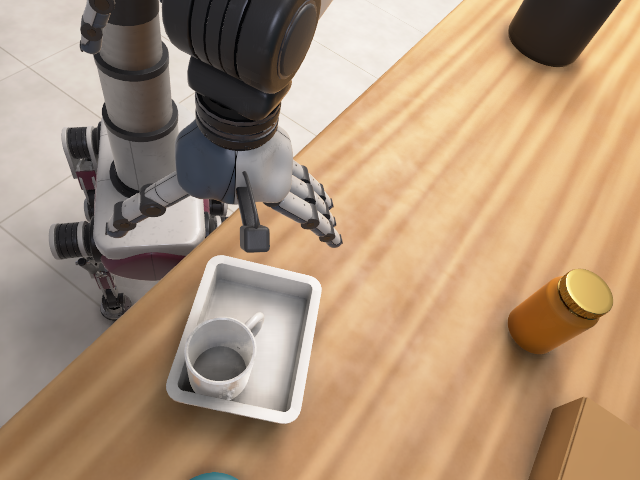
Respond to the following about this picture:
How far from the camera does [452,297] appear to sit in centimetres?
74.9

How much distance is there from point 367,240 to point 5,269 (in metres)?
1.417

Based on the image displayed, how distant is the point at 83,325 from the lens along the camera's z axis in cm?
155.8

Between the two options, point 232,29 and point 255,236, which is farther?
point 255,236

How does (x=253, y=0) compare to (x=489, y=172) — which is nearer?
(x=253, y=0)

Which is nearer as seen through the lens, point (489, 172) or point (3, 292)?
point (489, 172)

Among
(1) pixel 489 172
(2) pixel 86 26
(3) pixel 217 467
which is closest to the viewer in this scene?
(2) pixel 86 26

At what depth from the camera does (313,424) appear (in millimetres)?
604

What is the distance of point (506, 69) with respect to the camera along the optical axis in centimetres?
112.6

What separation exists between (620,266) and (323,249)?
0.549 meters

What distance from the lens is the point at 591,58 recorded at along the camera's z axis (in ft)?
4.040

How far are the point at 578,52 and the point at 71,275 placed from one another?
166.9cm

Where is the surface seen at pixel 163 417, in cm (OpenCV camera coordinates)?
(-19.0, 21.5, 57.4)

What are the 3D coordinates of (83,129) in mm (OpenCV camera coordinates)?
(-675, -316, 1354)

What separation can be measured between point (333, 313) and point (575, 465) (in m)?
0.352

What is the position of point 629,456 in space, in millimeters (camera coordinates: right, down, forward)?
(382, 267, 584)

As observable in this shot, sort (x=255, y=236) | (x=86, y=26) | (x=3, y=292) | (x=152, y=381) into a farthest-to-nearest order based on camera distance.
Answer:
(x=3, y=292) → (x=152, y=381) → (x=86, y=26) → (x=255, y=236)

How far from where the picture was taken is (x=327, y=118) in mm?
2318

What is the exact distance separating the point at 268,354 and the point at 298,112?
6.015ft

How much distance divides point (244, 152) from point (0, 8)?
8.718ft

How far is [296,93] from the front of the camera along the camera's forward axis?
7.780 ft

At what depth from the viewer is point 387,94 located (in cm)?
98.8

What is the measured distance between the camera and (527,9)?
112.8cm
